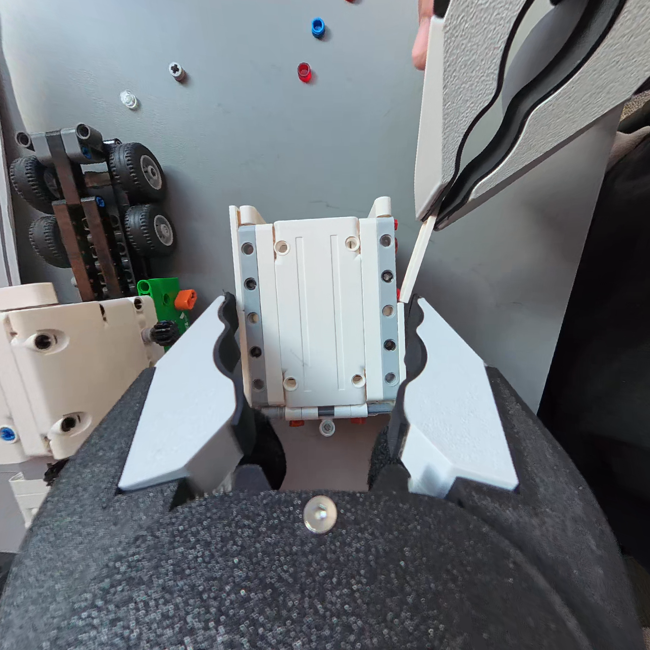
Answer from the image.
### Tell me if the grey tabletop @ (246, 141) is farther away than the black wheeled chassis @ (95, 211).
yep

### Estimate the distance from the camera to the spot at pixel (101, 53). Give it in inches.
6.3 inches

### distance camera the spot at pixel (397, 231)
Give it in inches.
7.0 inches

### Find out if the spot at pixel (185, 350) is farther than 2 inches from the camera
yep

### Estimate the camera's range to the spot at pixel (315, 8). Give it in inches.
6.1 inches

